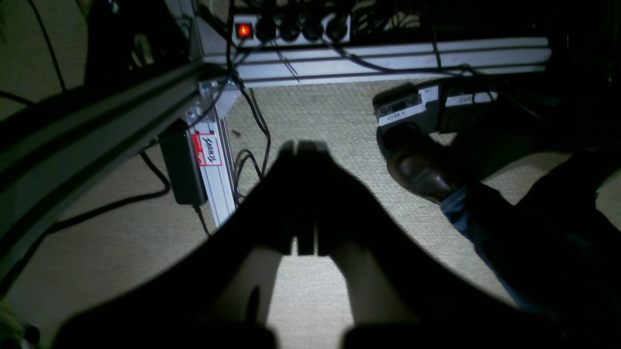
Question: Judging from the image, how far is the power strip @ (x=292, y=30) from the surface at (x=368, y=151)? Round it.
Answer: Approximately 34cm.

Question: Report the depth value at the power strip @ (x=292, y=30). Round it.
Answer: Approximately 52cm.

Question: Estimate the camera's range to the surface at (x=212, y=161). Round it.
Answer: Approximately 65cm.

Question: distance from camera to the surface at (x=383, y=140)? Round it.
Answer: Approximately 64cm.

